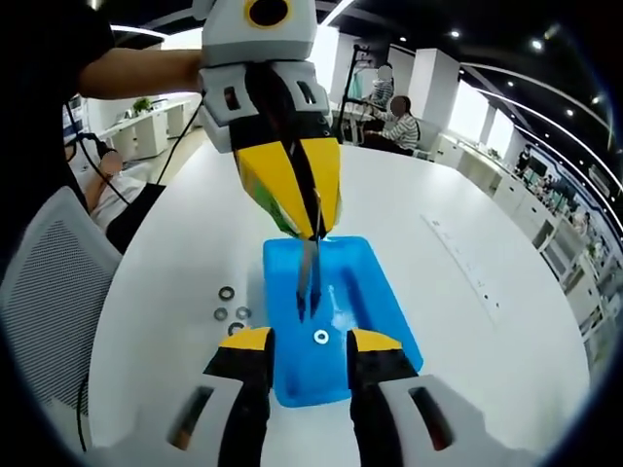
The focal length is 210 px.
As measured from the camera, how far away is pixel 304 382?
158mm

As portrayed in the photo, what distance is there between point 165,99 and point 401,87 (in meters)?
4.71

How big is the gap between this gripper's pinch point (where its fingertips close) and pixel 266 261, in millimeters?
101

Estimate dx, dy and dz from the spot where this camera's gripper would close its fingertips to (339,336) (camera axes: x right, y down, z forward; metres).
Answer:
(0.024, 0.042, 0.074)

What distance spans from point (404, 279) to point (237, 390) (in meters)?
0.27

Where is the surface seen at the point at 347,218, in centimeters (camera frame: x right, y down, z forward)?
(6.2, -3.5, 36.3)

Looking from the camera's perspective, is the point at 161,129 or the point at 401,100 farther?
the point at 161,129

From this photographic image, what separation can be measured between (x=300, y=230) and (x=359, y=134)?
2.41 metres

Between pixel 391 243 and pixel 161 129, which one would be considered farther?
pixel 161 129

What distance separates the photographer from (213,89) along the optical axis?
8.7 cm

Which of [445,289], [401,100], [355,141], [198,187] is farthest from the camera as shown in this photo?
[355,141]

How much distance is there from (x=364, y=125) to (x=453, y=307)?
2269mm

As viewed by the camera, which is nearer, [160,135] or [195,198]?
[195,198]

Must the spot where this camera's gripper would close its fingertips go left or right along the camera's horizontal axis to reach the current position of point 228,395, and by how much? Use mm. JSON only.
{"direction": "left", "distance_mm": 32}

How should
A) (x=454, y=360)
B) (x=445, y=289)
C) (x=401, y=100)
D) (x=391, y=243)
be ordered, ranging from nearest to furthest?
(x=454, y=360), (x=445, y=289), (x=391, y=243), (x=401, y=100)

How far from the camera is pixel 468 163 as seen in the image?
7.174 feet

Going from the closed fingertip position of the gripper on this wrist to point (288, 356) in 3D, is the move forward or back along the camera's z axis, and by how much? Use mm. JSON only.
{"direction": "forward", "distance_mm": 51}

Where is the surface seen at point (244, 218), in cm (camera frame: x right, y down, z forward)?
(-11.2, -3.3, 32.7)

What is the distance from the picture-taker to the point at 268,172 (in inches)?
3.28

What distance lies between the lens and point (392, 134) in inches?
71.72

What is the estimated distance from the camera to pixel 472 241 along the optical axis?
14.74 inches

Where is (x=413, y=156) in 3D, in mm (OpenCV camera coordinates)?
(1069, -872, 1876)

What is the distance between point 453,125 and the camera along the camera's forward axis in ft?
10.74

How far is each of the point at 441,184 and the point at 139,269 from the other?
0.84 m

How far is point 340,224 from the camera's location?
349 mm

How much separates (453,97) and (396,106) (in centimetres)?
278.0

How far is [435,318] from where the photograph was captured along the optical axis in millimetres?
225
